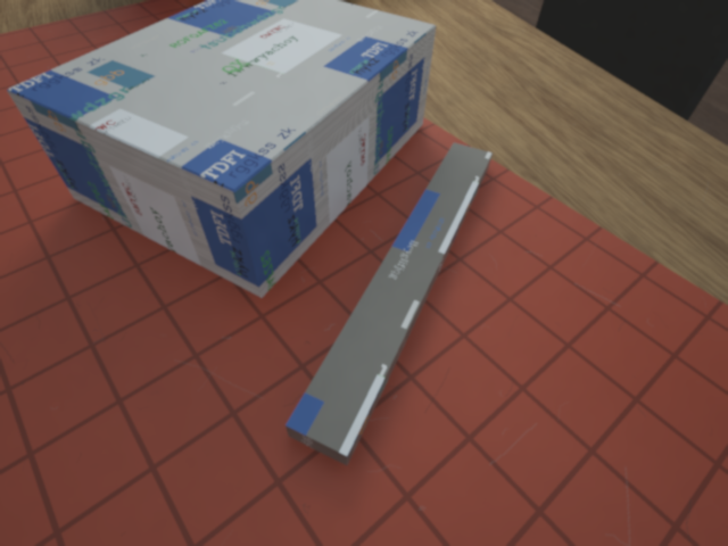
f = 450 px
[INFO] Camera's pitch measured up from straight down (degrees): 40°
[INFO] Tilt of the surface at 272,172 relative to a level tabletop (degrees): 90°
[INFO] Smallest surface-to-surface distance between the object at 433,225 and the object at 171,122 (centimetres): 4 centimeters
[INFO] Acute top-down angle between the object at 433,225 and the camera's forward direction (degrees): 24°
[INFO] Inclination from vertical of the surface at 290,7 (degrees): 90°
